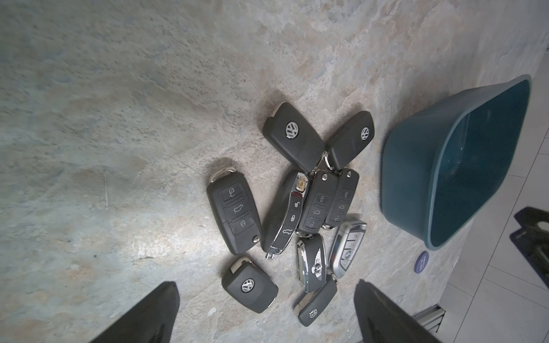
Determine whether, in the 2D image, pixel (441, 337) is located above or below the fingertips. below
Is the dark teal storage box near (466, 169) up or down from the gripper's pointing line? down
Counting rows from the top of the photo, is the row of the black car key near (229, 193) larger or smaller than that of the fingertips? smaller
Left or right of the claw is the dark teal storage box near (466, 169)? right
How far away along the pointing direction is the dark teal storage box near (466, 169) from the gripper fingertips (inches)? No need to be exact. approx. 10 inches
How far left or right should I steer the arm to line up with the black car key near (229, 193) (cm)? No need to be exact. 3 centimetres left
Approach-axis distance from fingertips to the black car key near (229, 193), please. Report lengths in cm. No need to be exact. approx. 6 centimetres
